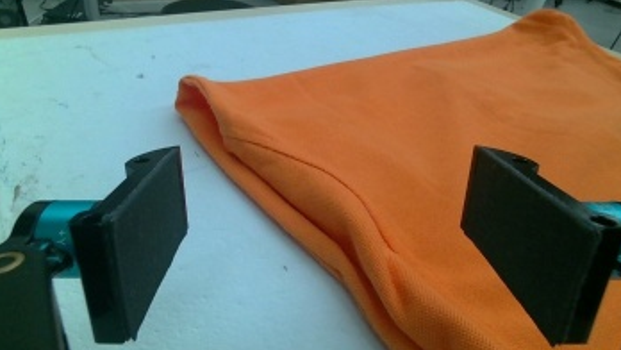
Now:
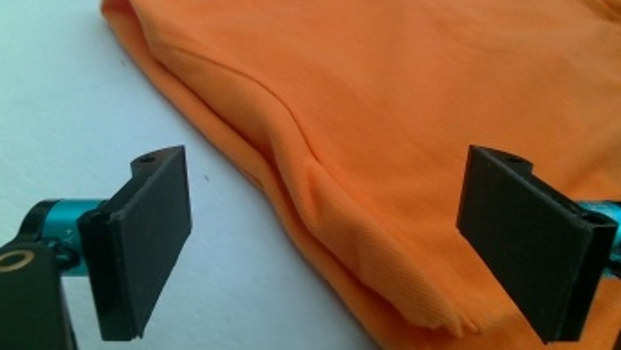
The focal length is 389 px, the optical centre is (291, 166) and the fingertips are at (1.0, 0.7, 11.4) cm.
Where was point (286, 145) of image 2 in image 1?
[364, 236]
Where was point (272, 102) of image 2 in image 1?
[344, 192]
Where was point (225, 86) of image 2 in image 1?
[298, 178]
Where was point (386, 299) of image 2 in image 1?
out of view
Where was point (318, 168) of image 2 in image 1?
[398, 260]
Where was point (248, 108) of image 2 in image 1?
[323, 199]
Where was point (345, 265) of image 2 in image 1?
out of view
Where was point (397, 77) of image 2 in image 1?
[453, 162]
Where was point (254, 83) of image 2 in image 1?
[325, 173]
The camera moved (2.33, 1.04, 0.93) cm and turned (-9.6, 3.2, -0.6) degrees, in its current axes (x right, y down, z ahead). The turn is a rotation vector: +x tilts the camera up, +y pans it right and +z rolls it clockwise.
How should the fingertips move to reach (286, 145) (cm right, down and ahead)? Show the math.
Match in image 1: (364, 236)
Lens distortion: small
With the camera's turn undone = (364, 236) rotated by (9.6, -3.2, 0.6) degrees = (340, 170)
Parallax in x = 340 - 286 = 54 px
Pixels from centre = 340 - 291 = 49 px
Depth = (focal length * move right - pixels from centre * move ahead) / parallax = (389 * 2.33 - 49 * 0.93) / 54 = (906.37 - 45.57) / 54 = 860.8 / 54 = 15.9 cm
Right of the camera = (x - centre x) * depth / focal length = (286 - 291) * 15.9 / 389 = -0.2 cm
Down from the camera = (y - centre y) * depth / focal length = (145 - 166) * 15.9 / 389 = -0.9 cm
Offset = (right, down, depth) - fingertips = (-0.2, -0.9, 15.9) - (1.0, 0.7, 11.4) = (-1.2, -1.6, 4.5) cm
Would the fingertips close on that exact spot? no
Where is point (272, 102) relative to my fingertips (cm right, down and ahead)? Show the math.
Match in image 1: (344, 192)
Lens distortion: small
With the camera's turn undone = (344, 192) rotated by (9.6, -3.2, 0.6) degrees = (322, 127)
Parallax in x = 322 - 272 = 50 px
Pixels from centre = 322 - 291 = 31 px
Depth = (focal length * move right - pixels from centre * move ahead) / parallax = (389 * 2.33 - 31 * 0.93) / 50 = (906.37 - 28.83) / 50 = 877.54 / 50 = 17.6 cm
Right of the camera = (x - centre x) * depth / focal length = (272 - 291) * 17.6 / 389 = -0.9 cm
Down from the camera = (y - centre y) * depth / focal length = (102 - 166) * 17.6 / 389 = -2.9 cm
Offset = (right, down, depth) - fingertips = (-0.9, -2.9, 17.6) - (1.0, 0.7, 11.4) = (-1.9, -3.6, 6.2) cm
Would the fingertips close on that exact spot? no
